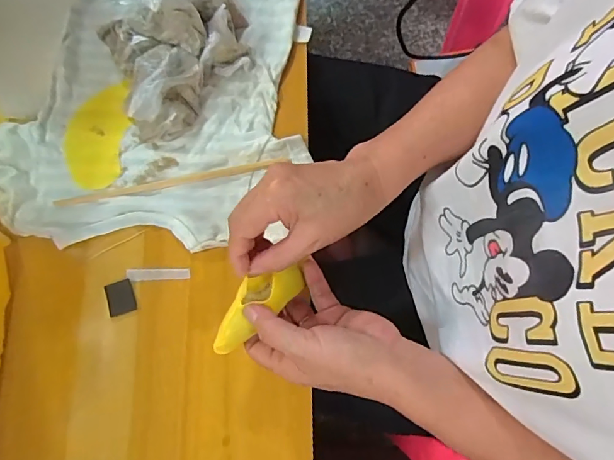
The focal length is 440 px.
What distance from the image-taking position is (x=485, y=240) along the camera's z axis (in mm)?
293

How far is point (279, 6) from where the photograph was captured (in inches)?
19.10

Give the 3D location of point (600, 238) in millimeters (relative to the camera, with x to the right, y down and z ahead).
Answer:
(138, 4, 201)

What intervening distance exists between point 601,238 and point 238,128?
1.116ft

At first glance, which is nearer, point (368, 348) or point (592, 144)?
point (592, 144)

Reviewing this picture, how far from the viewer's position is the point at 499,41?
0.358 m

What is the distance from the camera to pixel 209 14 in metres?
0.463

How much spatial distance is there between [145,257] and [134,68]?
0.191m

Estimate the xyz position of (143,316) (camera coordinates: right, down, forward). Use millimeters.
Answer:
(-150, 80, 407)

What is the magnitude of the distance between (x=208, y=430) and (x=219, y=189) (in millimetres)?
219

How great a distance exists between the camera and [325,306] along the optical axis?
1.203ft

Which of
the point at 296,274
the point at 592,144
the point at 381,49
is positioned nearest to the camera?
the point at 592,144

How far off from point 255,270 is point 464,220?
16.2 centimetres

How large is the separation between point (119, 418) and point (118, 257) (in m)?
0.144

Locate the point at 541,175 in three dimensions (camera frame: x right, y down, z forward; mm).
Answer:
(128, -30, 235)

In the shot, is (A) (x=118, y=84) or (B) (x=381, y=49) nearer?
(A) (x=118, y=84)

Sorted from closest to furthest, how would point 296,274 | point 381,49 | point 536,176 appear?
point 536,176, point 296,274, point 381,49

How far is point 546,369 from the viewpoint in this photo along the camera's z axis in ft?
0.759

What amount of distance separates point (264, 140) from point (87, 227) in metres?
0.189

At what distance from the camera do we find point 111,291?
1.357 ft

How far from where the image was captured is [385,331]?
1.070 ft

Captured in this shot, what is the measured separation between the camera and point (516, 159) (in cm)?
24.9

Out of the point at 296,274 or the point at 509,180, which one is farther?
the point at 296,274
